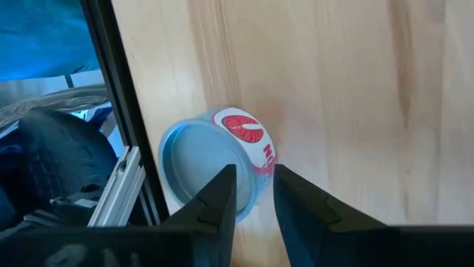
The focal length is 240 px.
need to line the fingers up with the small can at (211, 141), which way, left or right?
left
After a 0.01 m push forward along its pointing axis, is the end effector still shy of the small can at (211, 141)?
yep
